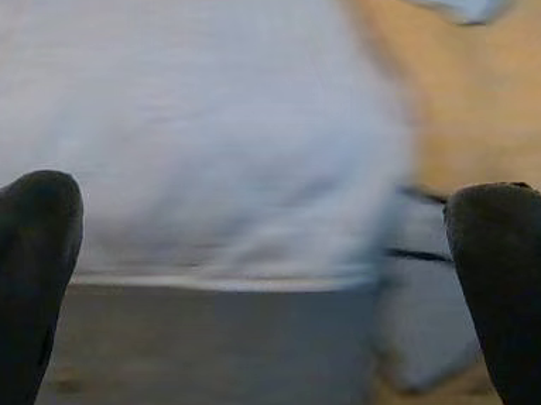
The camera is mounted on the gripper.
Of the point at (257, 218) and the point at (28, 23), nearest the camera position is the point at (257, 218).
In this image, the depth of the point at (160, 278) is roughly 40.7 centimeters.
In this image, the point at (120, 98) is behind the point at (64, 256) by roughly 36.8 centimeters.
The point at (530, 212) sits 8.9 centimeters from the camera.
